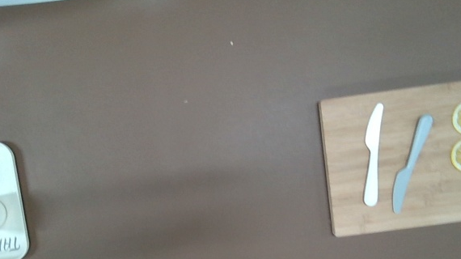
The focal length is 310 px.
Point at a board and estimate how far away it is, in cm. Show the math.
Position in the image: (444, 195)
Edge pixels: (403, 89), (420, 226)
Span in pixels = sqrt((420 - 403)^2 + (226 - 89)^2) = 138 px
True span: about 24.1 cm
Depth = focal length * true span / span in pixels = 310 * 24.1 / 138 = 54.1 cm
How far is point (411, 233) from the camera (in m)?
0.559
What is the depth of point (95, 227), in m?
0.570
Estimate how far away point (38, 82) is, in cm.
54.9
